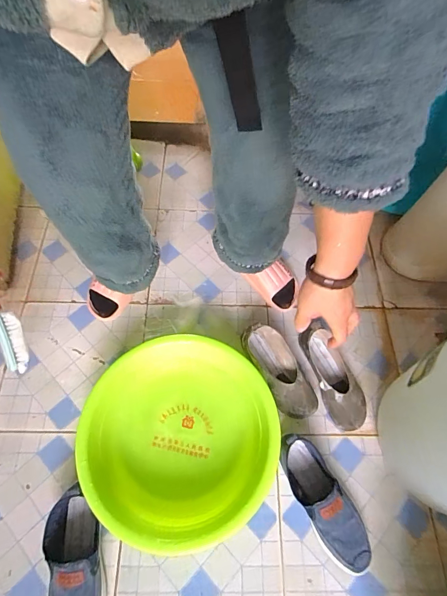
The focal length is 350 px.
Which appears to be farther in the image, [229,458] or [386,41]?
[229,458]

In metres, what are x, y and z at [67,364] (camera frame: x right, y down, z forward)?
(-0.353, 0.151, 0.793)

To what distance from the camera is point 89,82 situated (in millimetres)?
427

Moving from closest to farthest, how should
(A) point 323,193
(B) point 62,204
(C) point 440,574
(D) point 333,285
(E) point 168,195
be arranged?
(A) point 323,193 → (D) point 333,285 → (B) point 62,204 → (C) point 440,574 → (E) point 168,195

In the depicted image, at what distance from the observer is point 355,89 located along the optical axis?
0.892 ft

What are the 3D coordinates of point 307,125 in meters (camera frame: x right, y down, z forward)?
(0.077, -0.158, 0.314)

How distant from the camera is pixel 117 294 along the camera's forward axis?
0.830 meters

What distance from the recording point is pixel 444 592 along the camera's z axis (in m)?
0.634

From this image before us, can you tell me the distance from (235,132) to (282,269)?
16.66 inches

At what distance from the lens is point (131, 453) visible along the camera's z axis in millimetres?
682

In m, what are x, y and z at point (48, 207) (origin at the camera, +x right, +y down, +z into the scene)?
(-0.251, -0.131, 0.495)

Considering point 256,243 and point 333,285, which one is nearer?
point 333,285

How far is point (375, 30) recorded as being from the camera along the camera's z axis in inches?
8.39

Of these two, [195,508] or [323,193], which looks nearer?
[323,193]

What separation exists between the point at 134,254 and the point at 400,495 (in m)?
0.714

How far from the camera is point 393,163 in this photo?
30.7cm

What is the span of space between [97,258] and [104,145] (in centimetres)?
20.3

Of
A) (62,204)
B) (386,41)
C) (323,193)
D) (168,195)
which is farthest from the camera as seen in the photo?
(168,195)

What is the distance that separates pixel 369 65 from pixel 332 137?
6.4cm

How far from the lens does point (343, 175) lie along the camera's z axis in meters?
0.317

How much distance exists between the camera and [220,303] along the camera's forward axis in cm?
87.7

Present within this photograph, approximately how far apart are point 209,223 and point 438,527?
0.855 m

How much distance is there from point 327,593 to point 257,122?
788 mm
